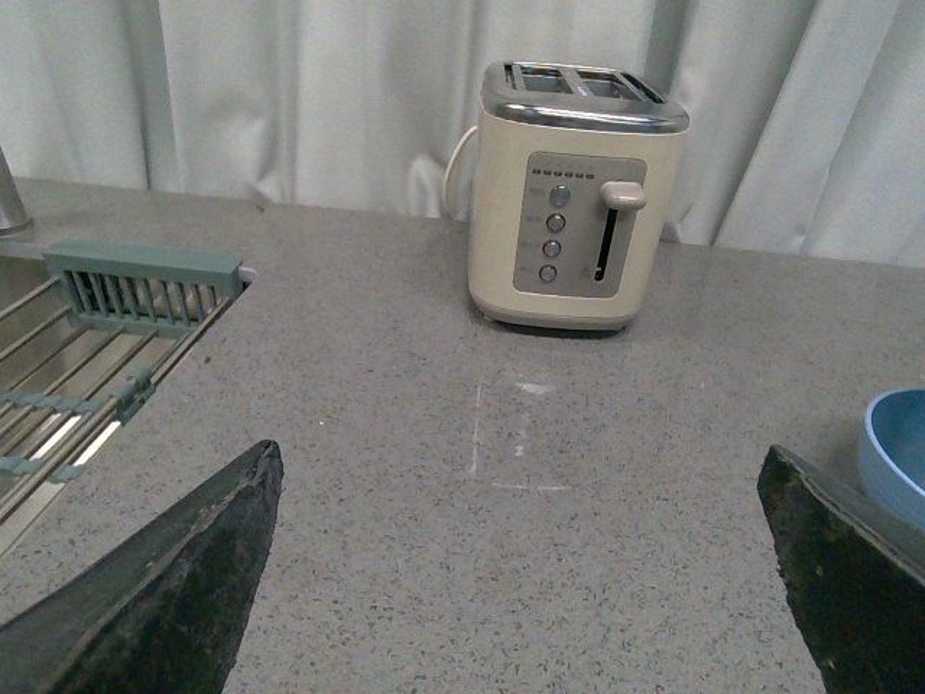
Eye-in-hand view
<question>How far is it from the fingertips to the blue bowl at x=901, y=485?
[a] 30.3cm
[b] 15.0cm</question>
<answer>a</answer>
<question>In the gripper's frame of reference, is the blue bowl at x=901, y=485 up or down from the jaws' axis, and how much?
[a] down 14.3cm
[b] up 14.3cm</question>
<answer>a</answer>
